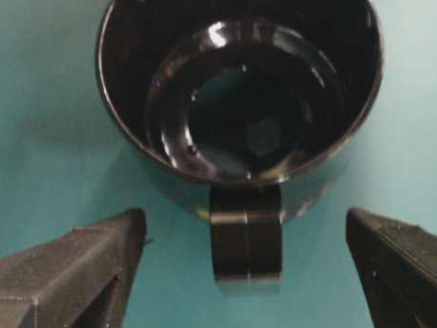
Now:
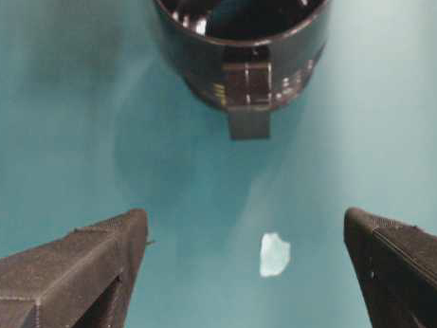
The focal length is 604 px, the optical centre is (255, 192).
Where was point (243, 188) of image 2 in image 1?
out of view
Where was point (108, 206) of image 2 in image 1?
out of view
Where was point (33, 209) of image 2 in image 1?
out of view
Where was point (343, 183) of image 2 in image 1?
out of view
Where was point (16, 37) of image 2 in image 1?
out of view
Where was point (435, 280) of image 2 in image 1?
on the gripper
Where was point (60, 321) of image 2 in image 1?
on the gripper
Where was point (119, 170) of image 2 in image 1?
hidden
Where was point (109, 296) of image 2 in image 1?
on the gripper
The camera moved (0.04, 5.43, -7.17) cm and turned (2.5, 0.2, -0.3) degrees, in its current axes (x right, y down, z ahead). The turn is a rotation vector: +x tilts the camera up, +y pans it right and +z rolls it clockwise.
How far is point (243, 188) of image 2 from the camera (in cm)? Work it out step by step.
Match in image 1: out of view, so can't triangulate
Depth ~ 26.1 cm
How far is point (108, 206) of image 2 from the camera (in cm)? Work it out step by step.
Match in image 1: out of view, so can't triangulate
Depth ~ 25.9 cm
